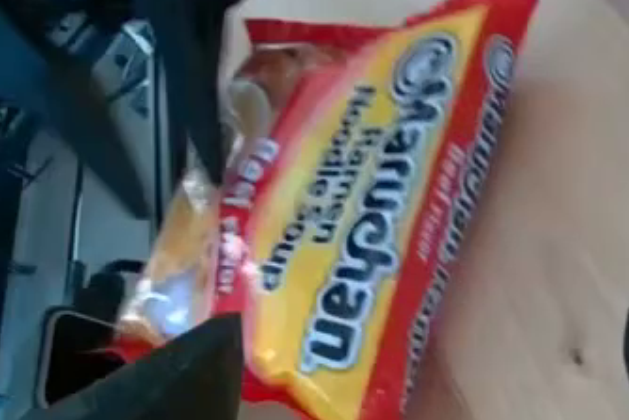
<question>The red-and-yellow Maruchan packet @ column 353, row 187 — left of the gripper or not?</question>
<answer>yep</answer>
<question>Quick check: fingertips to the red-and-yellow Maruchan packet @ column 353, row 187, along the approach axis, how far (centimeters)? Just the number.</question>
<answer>7.1</answer>
